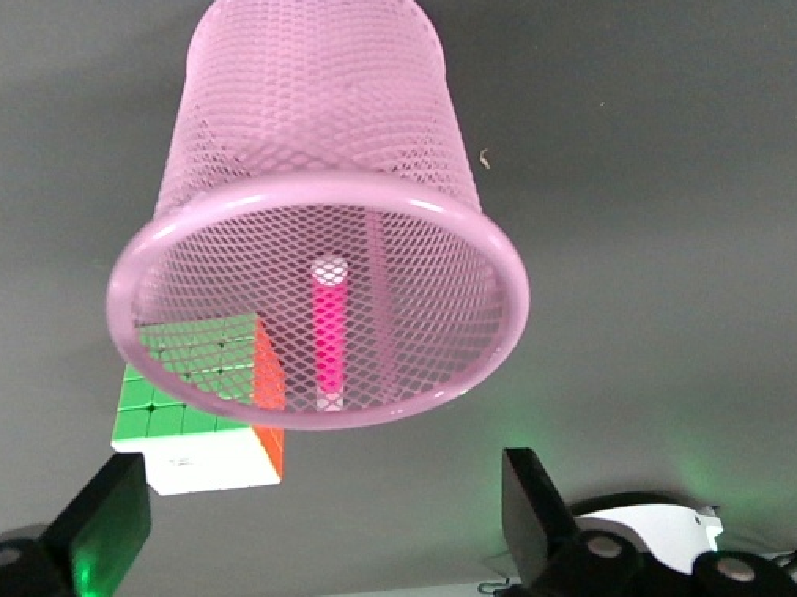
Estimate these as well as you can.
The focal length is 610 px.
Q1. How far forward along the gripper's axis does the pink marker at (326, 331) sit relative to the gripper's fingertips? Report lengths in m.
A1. 0.018 m.

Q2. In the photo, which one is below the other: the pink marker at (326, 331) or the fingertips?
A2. The fingertips.

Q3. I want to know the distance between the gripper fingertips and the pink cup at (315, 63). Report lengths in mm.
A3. 109 mm.

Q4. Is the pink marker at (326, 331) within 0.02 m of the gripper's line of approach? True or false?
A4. False.

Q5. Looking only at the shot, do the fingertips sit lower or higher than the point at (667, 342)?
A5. Lower.

